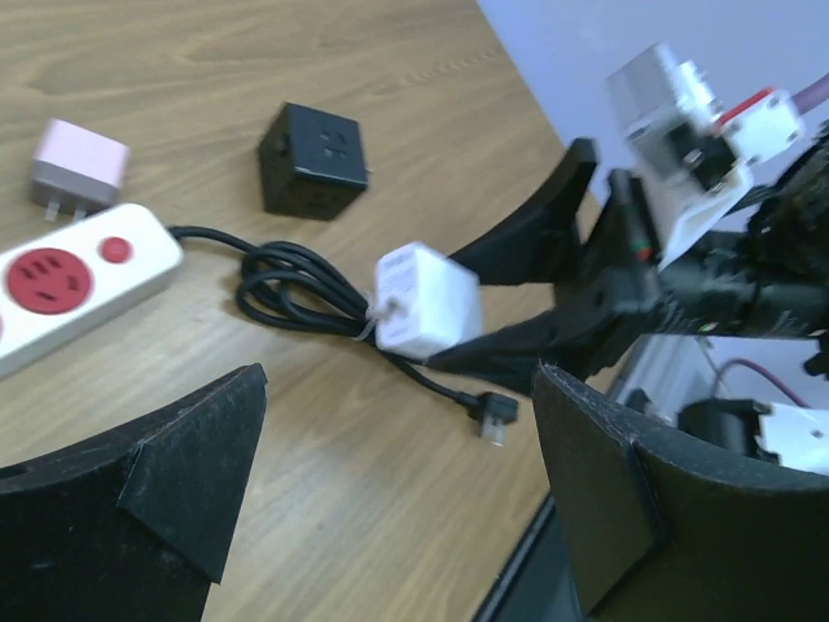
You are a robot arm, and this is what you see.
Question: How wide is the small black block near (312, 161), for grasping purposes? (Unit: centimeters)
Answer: 8.1cm

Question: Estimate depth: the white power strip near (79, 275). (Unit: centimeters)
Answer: 26.1cm

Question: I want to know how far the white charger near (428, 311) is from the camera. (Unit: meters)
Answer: 0.263m

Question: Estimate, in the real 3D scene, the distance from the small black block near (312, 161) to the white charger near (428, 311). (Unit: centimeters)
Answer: 15.0cm

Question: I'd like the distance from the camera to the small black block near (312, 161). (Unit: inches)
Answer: 13.4in

